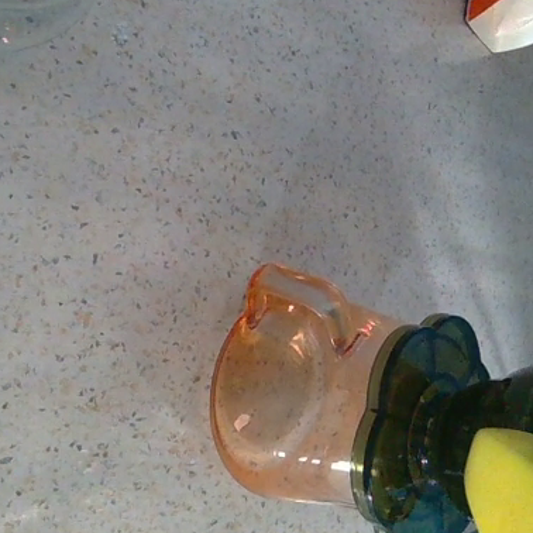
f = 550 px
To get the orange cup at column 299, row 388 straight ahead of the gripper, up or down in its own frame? Down.
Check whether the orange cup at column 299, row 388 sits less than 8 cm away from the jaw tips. No.
